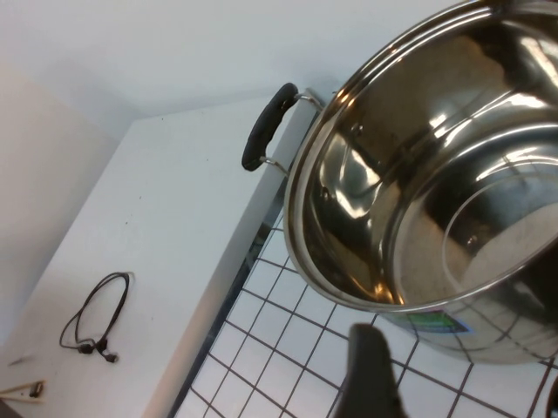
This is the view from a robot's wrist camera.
From the lens, pixel (405,142) is about 45cm away.
The image puts pixel (545,238) at a depth of 39cm.
The range from the camera to pixel (537,313) is 29cm.
